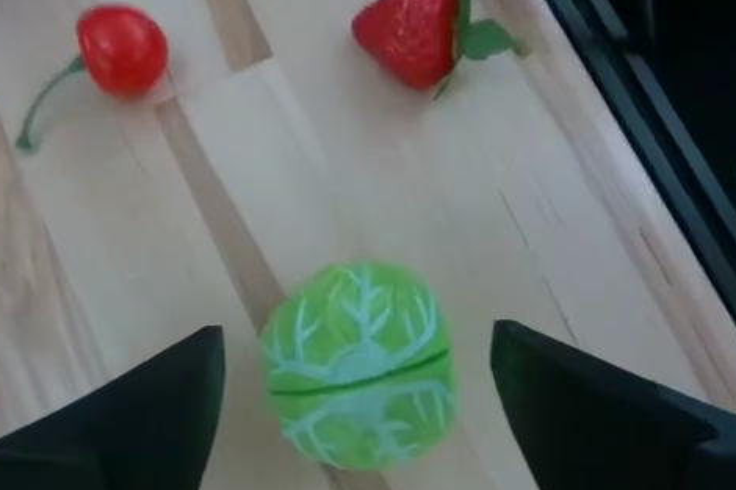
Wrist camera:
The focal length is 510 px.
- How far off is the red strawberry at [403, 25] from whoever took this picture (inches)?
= 5.9
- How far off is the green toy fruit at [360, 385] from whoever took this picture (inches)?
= 4.5
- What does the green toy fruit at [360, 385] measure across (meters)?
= 0.044
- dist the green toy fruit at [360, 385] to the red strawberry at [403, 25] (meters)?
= 0.105
